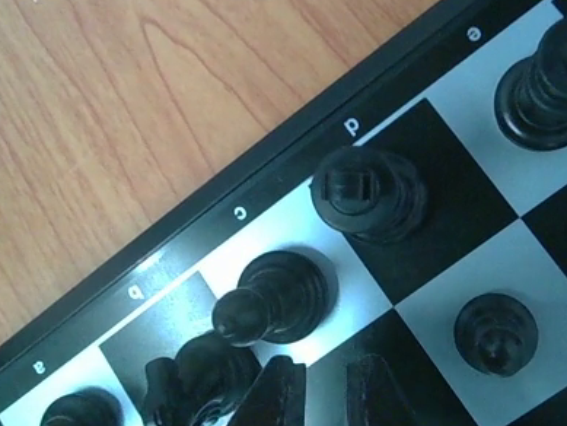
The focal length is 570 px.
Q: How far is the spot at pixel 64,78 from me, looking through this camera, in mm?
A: 161 mm
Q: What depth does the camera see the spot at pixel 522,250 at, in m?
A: 0.111 m
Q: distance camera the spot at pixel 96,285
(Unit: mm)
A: 138 mm
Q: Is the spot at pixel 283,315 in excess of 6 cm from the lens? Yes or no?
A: yes
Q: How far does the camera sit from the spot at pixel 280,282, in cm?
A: 11.1 cm
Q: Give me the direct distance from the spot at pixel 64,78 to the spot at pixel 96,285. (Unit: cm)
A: 6.2 cm
